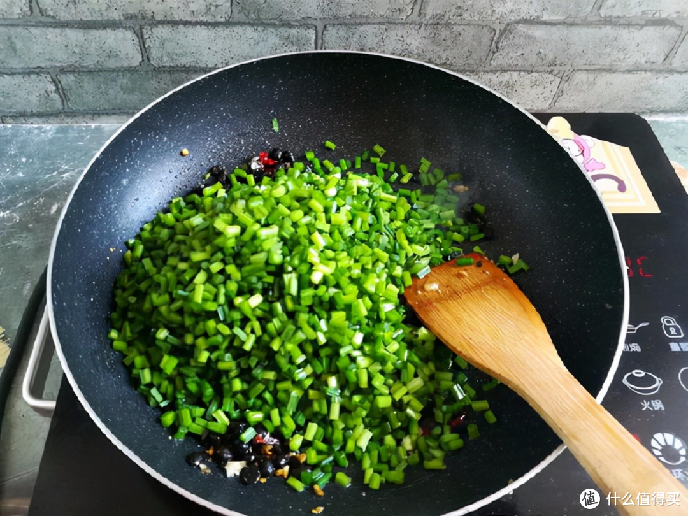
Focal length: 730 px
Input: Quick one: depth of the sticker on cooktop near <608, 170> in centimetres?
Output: 46.7
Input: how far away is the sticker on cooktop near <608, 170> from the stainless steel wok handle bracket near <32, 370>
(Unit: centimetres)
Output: 35.7
